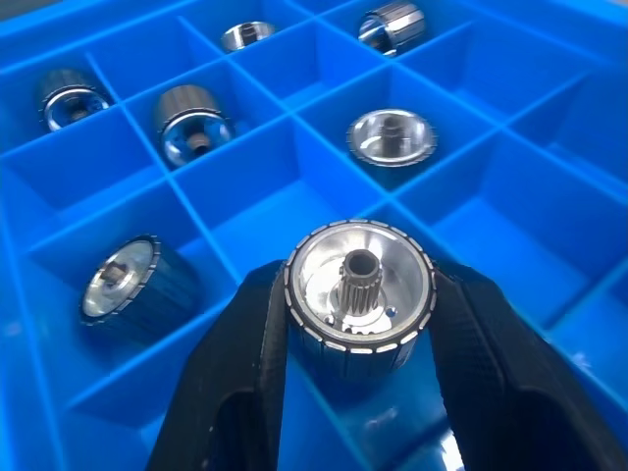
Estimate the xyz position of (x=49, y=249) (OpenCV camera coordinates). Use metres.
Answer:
(-0.087, 0.004, 0.126)

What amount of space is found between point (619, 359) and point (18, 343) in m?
0.167

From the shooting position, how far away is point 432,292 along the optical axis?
9.1 centimetres

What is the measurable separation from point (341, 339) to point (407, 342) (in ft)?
0.048

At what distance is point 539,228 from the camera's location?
13.8cm

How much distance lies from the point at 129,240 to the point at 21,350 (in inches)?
2.09

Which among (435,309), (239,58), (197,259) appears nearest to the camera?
(435,309)

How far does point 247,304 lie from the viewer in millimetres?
81

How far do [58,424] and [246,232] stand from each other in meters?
0.092

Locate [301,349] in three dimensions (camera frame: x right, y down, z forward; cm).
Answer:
(-0.3, 2.9, 10.0)

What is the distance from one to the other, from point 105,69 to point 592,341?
9.28 inches

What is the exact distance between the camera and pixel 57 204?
17.0cm

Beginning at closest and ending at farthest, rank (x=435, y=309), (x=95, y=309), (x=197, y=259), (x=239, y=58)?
(x=435, y=309) < (x=95, y=309) < (x=197, y=259) < (x=239, y=58)

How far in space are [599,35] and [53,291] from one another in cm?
20.9

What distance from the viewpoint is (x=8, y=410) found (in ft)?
0.250

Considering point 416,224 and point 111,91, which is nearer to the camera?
point 416,224

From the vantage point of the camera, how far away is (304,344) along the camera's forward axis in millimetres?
95

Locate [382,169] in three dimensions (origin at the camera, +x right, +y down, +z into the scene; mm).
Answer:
(26, -26, 146)

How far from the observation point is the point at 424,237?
0.109 meters

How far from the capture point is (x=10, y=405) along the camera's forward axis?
0.077m

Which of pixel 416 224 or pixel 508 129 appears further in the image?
pixel 508 129

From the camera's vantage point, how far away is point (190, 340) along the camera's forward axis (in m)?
0.101

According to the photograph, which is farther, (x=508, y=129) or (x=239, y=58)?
(x=239, y=58)
